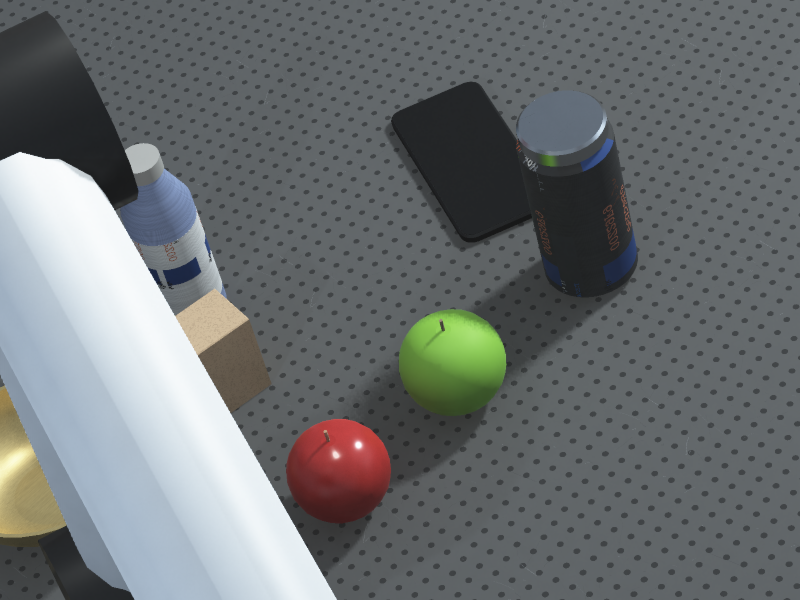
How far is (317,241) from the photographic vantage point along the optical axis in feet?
7.233

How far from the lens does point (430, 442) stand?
2.050m

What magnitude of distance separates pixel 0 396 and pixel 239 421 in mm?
173

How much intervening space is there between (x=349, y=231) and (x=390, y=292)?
0.247 ft

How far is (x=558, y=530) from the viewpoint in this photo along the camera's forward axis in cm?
197.7

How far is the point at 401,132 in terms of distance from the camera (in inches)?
88.75

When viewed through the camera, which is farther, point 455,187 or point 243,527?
point 455,187

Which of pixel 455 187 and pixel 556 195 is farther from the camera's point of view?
pixel 455 187

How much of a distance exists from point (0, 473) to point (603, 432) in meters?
0.435

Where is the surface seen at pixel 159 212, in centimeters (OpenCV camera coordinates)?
(-17.2, -6.2, 208.4)

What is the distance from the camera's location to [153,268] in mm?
2121

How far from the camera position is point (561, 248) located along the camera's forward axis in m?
2.072

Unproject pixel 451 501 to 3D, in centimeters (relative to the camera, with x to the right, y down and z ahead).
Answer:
(3.5, 13.9, 201.1)

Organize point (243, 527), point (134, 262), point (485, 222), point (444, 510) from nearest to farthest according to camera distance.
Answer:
point (243, 527) < point (134, 262) < point (444, 510) < point (485, 222)

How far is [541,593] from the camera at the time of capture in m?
1.944

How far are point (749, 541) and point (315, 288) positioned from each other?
0.412 metres

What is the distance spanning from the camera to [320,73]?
2.330 m
